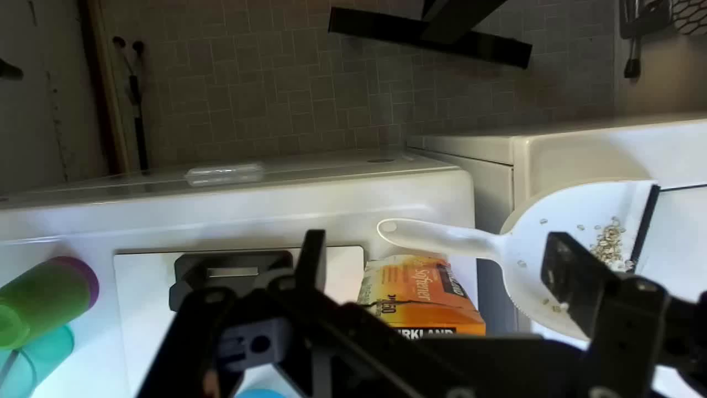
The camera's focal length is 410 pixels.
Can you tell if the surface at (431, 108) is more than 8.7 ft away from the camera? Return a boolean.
false
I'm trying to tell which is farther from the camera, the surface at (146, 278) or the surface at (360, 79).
the surface at (360, 79)
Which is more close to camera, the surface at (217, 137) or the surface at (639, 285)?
the surface at (639, 285)
